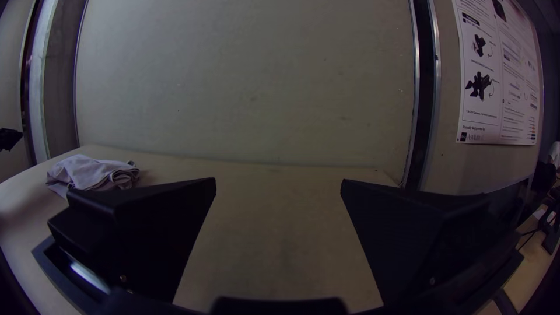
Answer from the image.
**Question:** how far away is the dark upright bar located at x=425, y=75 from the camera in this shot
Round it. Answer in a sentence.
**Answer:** The distance between the lens and the dark upright bar located at x=425, y=75 is 49 cm.

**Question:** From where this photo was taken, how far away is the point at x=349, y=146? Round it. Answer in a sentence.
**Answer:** The scene depth at the point at x=349, y=146 is 55 cm.

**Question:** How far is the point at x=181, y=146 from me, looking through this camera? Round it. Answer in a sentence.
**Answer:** The camera's distance to the point at x=181, y=146 comes out to 60 cm.

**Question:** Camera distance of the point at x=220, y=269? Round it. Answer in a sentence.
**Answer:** Along the camera's viewing axis, the point at x=220, y=269 is 20 cm out.

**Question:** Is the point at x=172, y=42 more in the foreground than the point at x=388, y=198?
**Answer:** no

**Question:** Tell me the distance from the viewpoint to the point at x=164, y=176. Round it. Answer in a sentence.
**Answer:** In this image, the depth of the point at x=164, y=176 is roughly 43 cm.

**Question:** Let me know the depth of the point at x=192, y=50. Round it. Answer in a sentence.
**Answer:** The point at x=192, y=50 appears at a camera distance of 55 cm.

